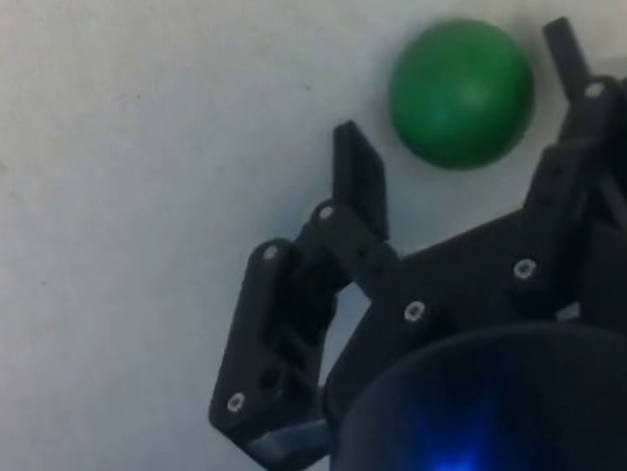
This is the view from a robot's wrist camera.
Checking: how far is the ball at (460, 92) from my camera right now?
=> The depth is 9.2 inches.
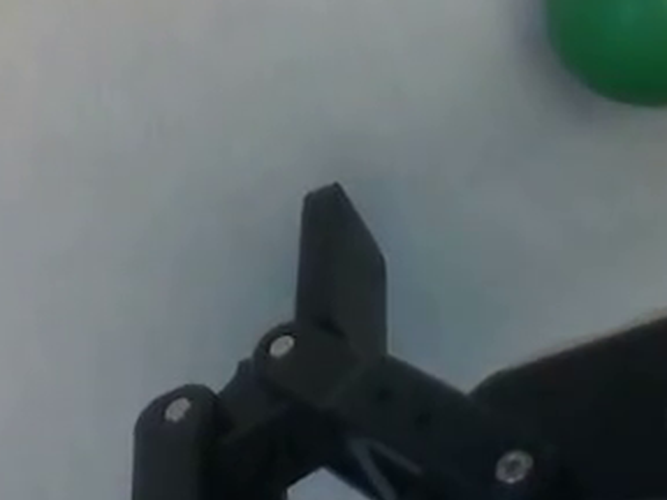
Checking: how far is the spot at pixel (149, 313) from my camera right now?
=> The depth is 13.2 inches.
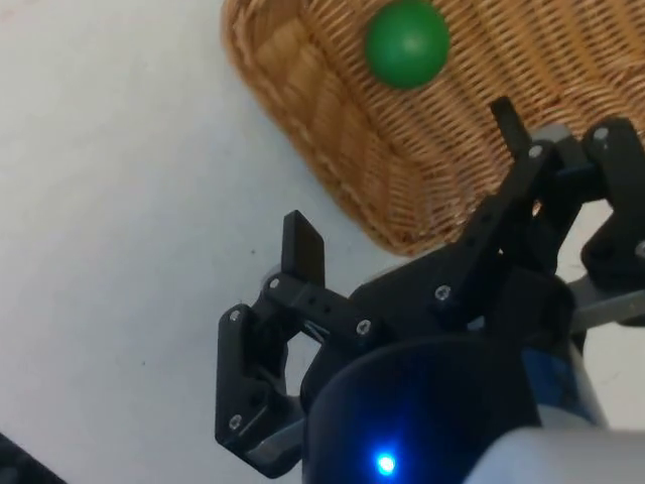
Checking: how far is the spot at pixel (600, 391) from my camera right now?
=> The depth is 21.0 inches.
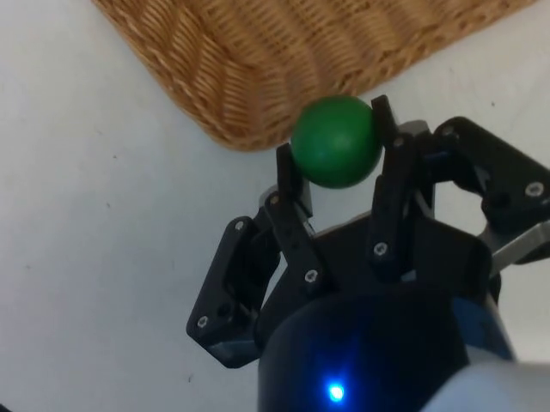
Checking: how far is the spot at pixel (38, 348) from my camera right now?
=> The depth is 22.5 inches.
